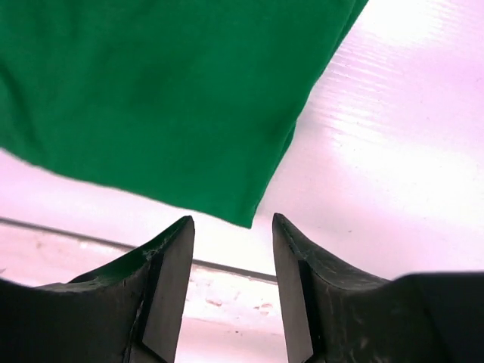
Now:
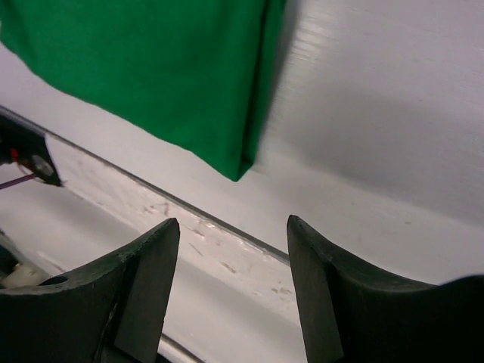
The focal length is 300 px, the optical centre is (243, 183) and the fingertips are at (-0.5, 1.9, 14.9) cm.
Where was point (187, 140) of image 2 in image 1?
[206, 204]
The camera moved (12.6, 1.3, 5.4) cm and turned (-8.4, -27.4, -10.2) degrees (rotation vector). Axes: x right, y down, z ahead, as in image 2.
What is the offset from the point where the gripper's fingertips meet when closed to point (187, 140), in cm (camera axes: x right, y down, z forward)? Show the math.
In image 1: (206, 204)
Lens distortion: small
Without the rotation = (206, 204) rotated by (8.4, 27.4, 10.2) degrees = (355, 165)
Parallax in x = 355 - 187 = 168 px
Pixels from centre = 355 - 243 = 112 px
Depth = (focal length * move right - pixels from centre * move ahead) / parallax = (300 * 12.6 - 112 * 5.4) / 168 = (3780 - 604.8) / 168 = 3175.2 / 168 = 18.9 cm
Right of the camera = (x - centre x) * depth / focal length = (187 - 243) * 18.9 / 300 = -3.5 cm
Down from the camera = (y - centre y) * depth / focal length = (140 - 183) * 18.9 / 300 = -2.7 cm
From the fingertips = (right, down, depth) - fingertips = (-3.5, -2.7, 18.9) - (-0.5, 1.9, 14.9) = (-3.0, -4.6, 4.0) cm
Between the fingers? no
